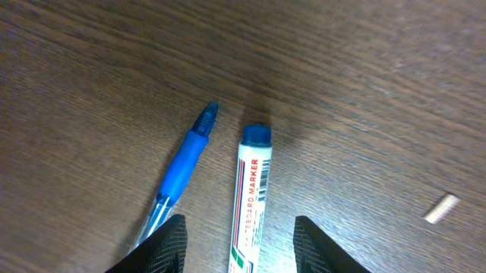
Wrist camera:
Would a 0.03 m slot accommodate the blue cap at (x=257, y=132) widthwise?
yes
